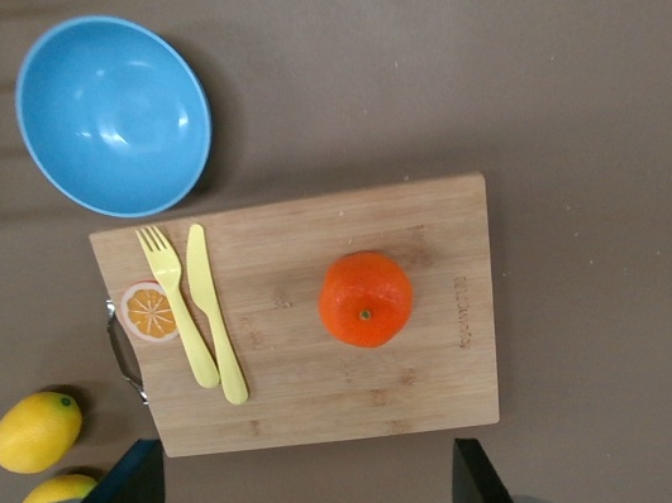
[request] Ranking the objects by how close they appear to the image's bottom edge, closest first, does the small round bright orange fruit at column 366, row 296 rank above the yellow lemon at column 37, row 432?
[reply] No
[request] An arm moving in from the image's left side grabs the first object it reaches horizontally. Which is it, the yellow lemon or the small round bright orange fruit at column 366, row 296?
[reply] The yellow lemon
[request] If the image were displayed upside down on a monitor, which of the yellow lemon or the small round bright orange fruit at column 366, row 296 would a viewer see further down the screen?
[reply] The small round bright orange fruit
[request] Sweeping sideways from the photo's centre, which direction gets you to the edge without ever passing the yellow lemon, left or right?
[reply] Right
